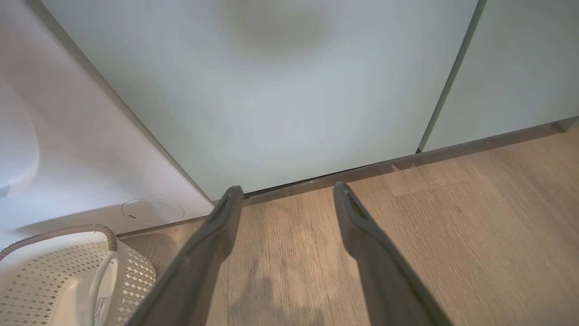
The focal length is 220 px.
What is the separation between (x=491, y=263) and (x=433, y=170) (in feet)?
0.676

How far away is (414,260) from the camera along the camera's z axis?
15.79 inches

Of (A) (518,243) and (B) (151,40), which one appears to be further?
(A) (518,243)

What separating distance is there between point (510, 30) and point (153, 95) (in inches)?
17.30

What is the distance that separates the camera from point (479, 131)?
0.407 m

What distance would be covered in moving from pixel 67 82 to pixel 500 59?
1.738 ft

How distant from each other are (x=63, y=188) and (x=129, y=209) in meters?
0.109

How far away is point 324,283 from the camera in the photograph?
0.401 metres

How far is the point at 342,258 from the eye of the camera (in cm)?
42.2

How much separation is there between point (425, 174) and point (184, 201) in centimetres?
52.0

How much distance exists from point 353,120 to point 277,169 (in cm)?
15.6

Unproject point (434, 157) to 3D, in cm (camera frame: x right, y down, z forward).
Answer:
(34.5, -1.1, 52.0)

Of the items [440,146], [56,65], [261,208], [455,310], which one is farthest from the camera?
[261,208]

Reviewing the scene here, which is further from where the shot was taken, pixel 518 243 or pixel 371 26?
pixel 518 243

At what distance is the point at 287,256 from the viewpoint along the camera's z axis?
442mm

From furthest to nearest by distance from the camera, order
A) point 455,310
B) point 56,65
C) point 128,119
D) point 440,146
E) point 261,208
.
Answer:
1. point 261,208
2. point 440,146
3. point 455,310
4. point 128,119
5. point 56,65

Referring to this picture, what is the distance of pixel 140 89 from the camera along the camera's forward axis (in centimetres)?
24.5

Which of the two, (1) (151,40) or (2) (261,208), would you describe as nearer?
(1) (151,40)

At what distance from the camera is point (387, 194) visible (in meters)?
0.486

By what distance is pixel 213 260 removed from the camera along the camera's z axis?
8.1 cm

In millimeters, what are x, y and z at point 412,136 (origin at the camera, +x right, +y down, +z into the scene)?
(218, -46, 389)

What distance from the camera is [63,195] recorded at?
0.359 meters

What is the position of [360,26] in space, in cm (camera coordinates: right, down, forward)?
(7.7, -14.3, 23.2)
